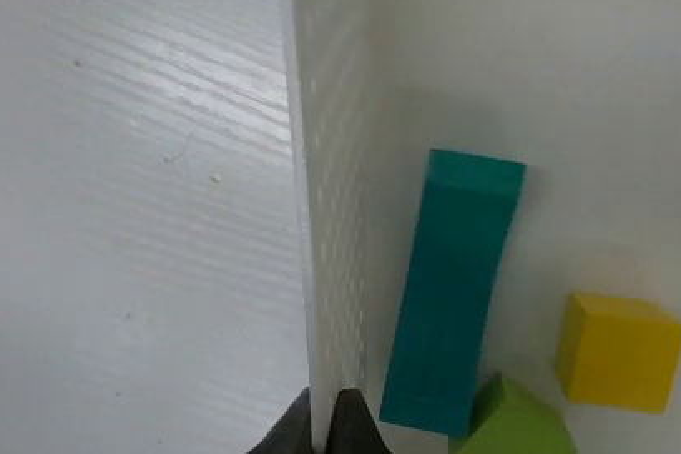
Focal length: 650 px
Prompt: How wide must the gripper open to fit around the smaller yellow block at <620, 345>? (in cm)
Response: 3.2 cm

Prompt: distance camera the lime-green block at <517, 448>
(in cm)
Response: 19.2 cm

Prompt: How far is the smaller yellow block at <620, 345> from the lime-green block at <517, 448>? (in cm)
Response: 4.2 cm

